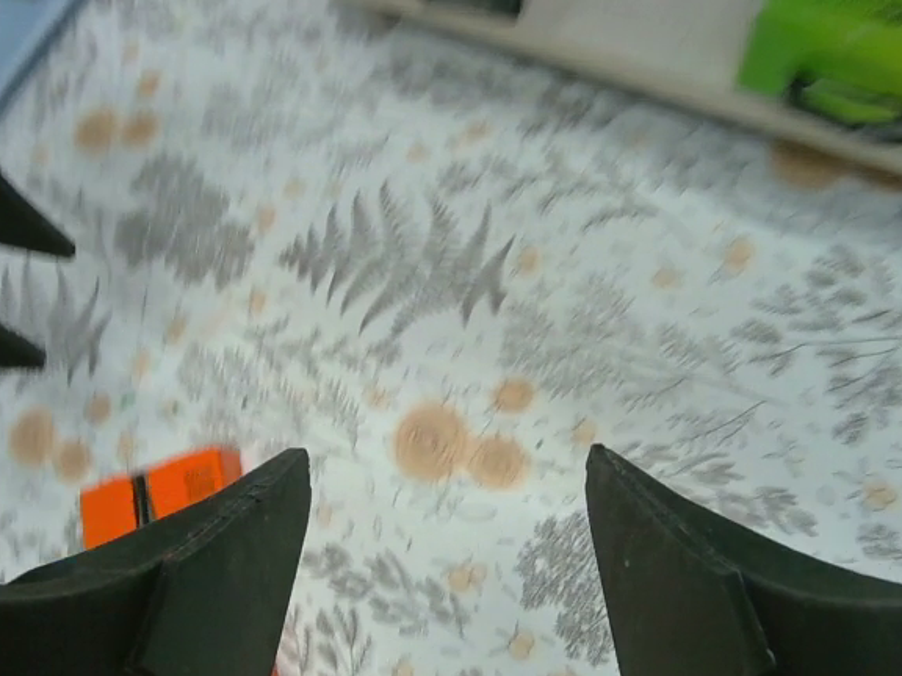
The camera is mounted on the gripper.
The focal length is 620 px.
lateral correction for the orange box seen at 116,507: Left
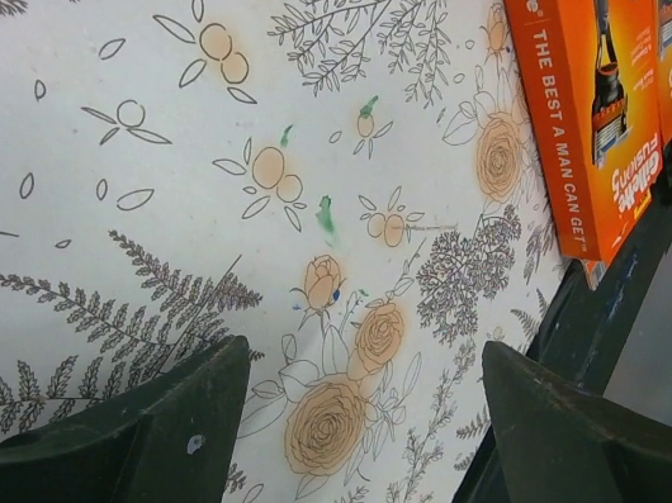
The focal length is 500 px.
lateral correction for the orange box seen at 583,36: Right
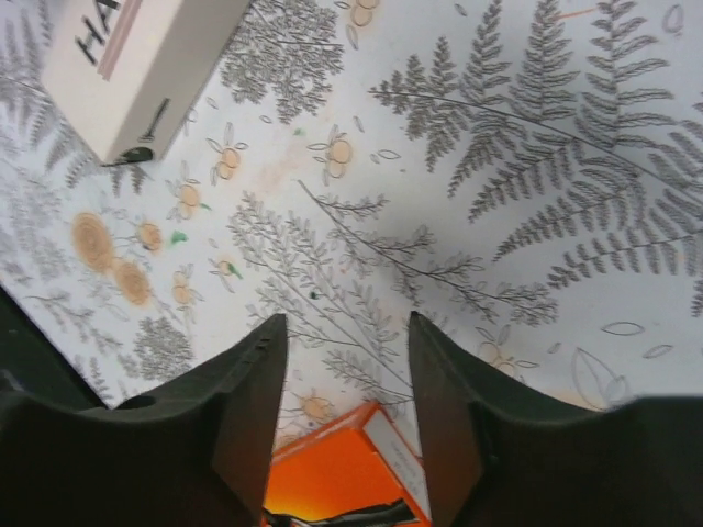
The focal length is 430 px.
lateral correction for the slim box seen at 130,63: Left
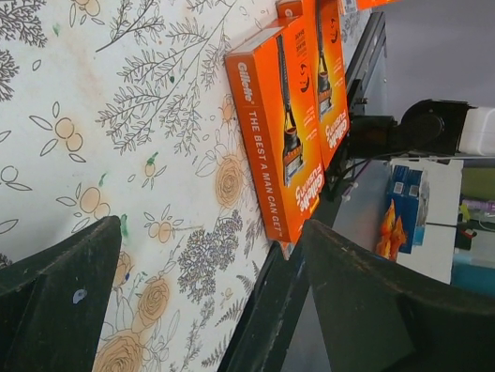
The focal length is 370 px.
lateral correction for the orange box seen at 268,68: Right
